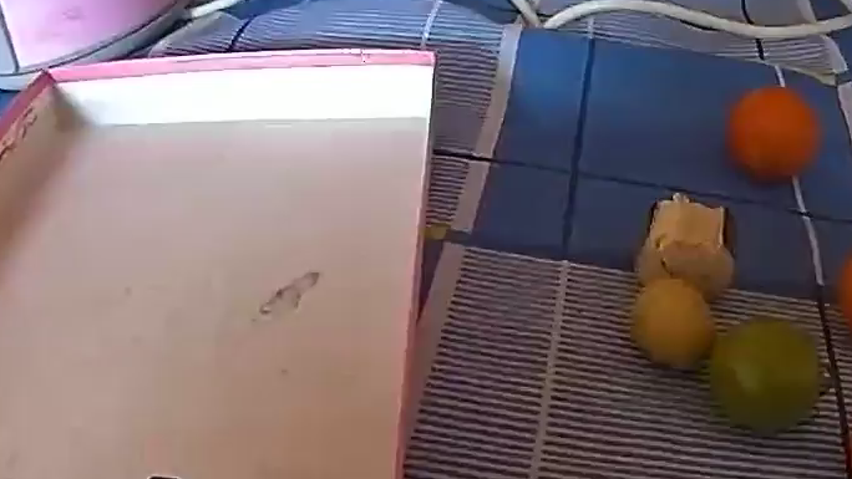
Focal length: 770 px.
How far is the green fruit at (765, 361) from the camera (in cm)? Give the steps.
Actual size ≈ 3.2 cm
Edges: (765, 320), (765, 432)
Size in the image = 432 - 320 = 112 px
Distance = focal length × actual size / size in the image = 770 × 3.2 / 112 = 22.0 cm
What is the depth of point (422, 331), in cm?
23.5
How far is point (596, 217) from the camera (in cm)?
28.4
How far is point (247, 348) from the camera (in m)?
0.220
